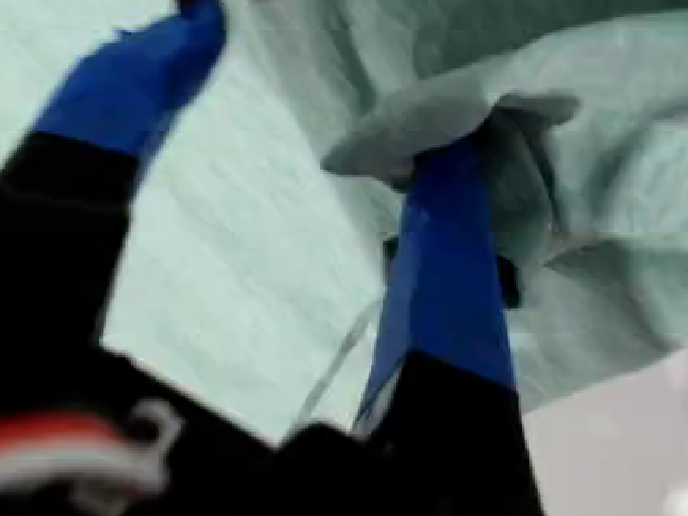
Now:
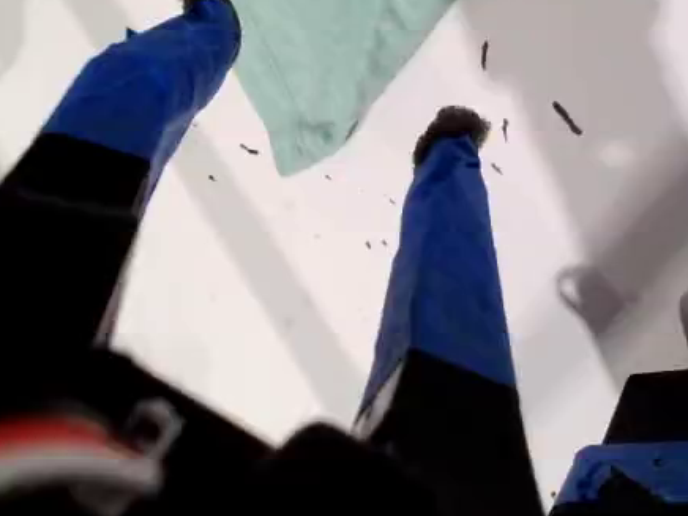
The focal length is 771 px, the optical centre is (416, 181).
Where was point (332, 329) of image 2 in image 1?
out of view
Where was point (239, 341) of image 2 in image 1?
out of view
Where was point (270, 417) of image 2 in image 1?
out of view
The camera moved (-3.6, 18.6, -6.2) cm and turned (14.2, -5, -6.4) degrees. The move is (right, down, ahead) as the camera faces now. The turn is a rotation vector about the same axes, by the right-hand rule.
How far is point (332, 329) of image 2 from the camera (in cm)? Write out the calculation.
Match in image 1: out of view, so can't triangulate
Estimated depth ≈ 36.9 cm
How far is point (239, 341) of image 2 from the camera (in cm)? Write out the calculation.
Match in image 1: out of view, so can't triangulate
Estimated depth ≈ 40.1 cm
